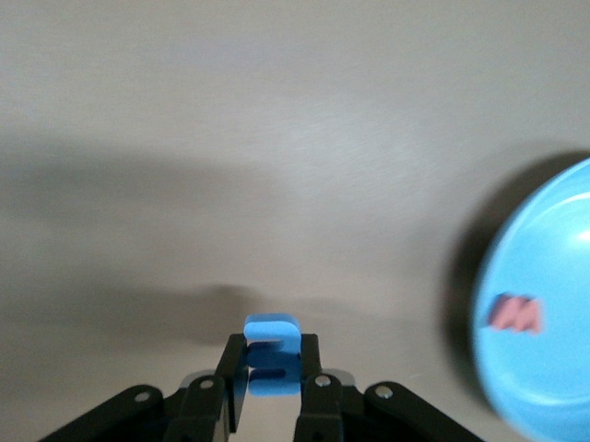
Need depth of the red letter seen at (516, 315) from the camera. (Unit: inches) 8.9
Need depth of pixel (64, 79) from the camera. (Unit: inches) 6.6
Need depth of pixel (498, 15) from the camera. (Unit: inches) 7.9
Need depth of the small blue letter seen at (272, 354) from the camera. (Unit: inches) 5.7
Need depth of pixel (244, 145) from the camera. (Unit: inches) 7.4
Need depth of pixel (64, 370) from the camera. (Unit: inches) 7.4
